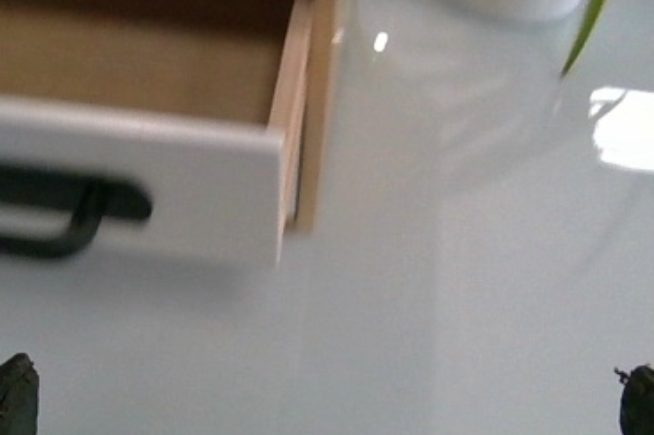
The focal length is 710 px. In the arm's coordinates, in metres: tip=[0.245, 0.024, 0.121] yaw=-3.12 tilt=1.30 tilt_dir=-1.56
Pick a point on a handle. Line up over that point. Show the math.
Handle: pixel (86, 196)
Spot straight below the gripper: below the image
Error right in the image ≈ -0.077 m
Error up in the image ≈ 0.149 m
Image right, in the arm's axes = (cos(yaw), sin(yaw)) = (cos(-3.12), sin(-3.12)) = (-1.000, -0.022)
Image up, in the arm's axes = (-sin(yaw), cos(yaw)) = (0.022, -1.000)
Move = error right × image right + error up × image up = -0.077 × (-1.000, -0.022) + 0.149 × (0.022, -1.000) = (0.080, -0.147) m
Target = tip + move = (0.245, 0.024) + (0.080, -0.147) = (0.325, -0.123) m
Length of the move = √(0.080² + (-0.147)²) = 0.167 m
Lined up before moving (within 0.02 m)? 0.167 ≥ 0.02, so no
